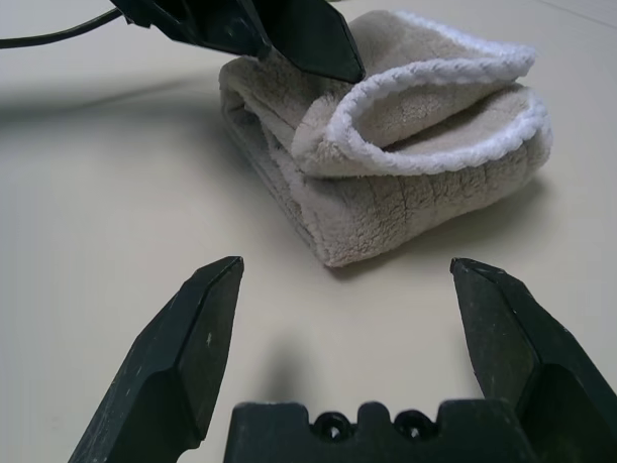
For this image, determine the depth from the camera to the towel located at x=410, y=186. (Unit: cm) It's 16.2 cm away.
